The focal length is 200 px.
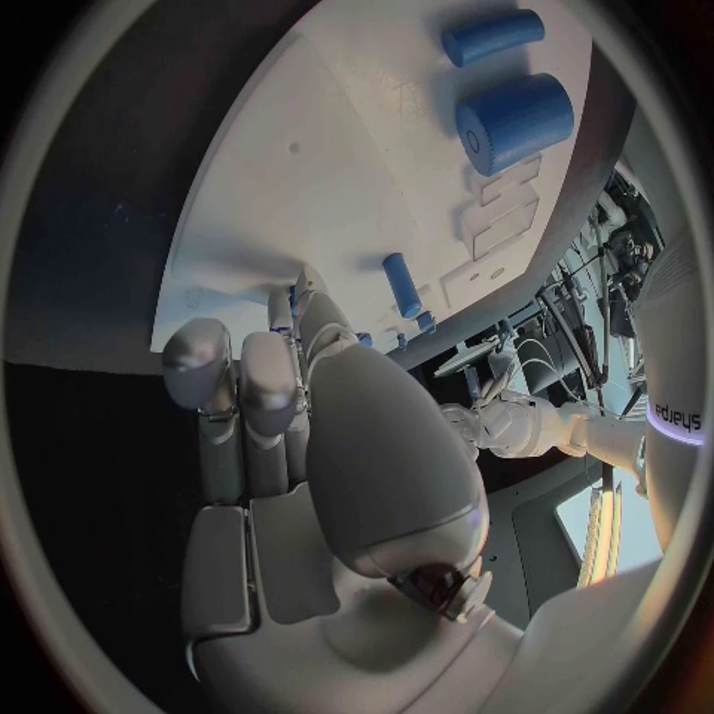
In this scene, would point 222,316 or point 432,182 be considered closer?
point 432,182

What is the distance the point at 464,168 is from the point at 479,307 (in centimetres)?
34.6

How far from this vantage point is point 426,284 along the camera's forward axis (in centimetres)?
21.6

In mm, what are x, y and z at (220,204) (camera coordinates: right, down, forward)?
(-62, -57, 72)

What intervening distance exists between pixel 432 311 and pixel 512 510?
3.085 meters

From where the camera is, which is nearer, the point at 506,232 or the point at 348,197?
the point at 348,197

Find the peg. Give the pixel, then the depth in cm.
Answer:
[402,281], 13.3 cm

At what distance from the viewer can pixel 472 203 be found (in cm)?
12.4

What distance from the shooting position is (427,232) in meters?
0.145

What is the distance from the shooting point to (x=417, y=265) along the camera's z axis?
180mm

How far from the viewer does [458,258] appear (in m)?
0.189

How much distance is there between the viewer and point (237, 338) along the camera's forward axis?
0.188 m

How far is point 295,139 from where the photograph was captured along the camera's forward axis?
6.4cm

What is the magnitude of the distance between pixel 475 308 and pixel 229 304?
1.420ft

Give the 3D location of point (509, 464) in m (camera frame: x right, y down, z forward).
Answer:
(2.503, 1.382, 2.415)

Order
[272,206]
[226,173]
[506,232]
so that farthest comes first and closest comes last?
1. [506,232]
2. [272,206]
3. [226,173]

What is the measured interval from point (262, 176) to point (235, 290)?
73 millimetres

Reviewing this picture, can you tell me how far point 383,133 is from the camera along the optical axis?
0.074 metres
